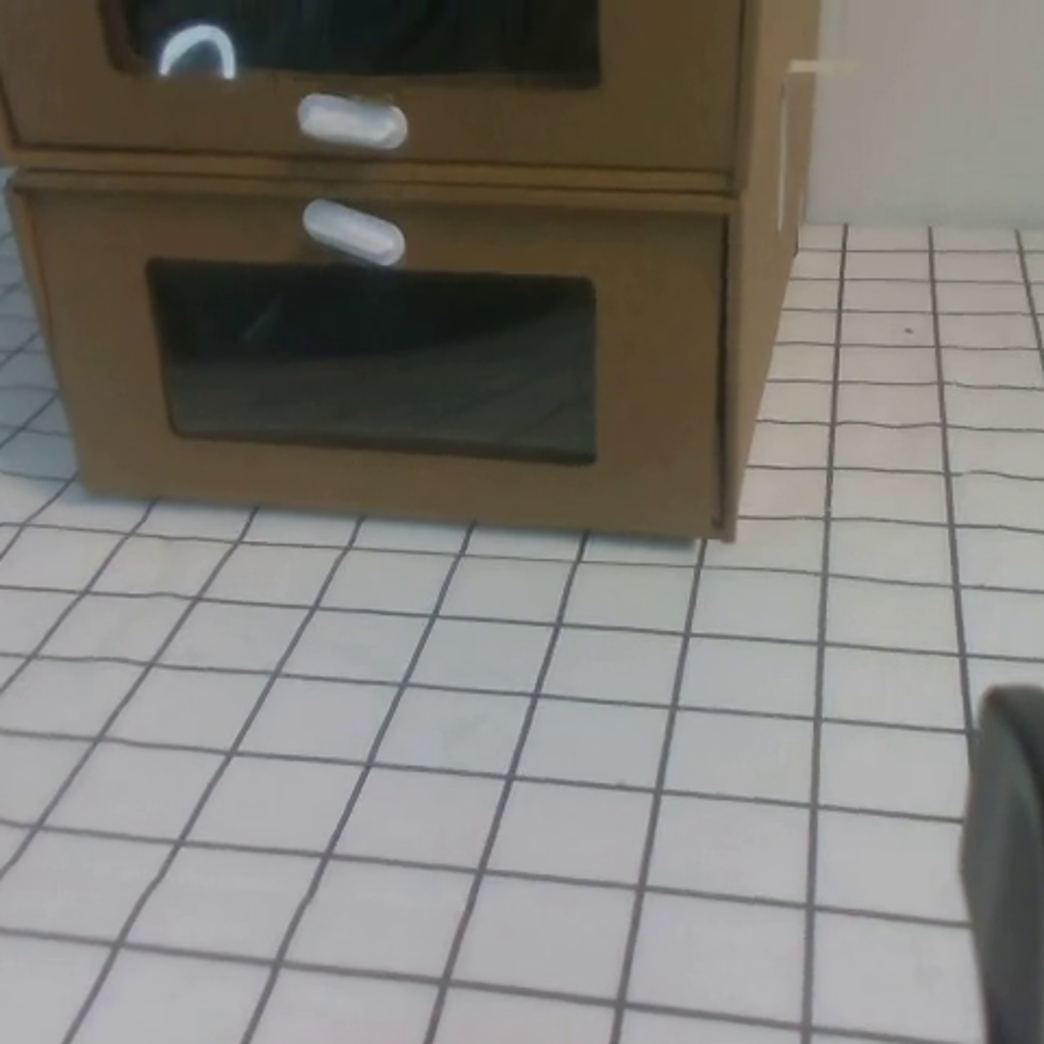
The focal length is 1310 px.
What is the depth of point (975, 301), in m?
0.685
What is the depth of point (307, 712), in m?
0.453
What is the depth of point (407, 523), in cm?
54.6
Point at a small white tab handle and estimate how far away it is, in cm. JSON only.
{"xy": [355, 233], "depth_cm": 47.8}
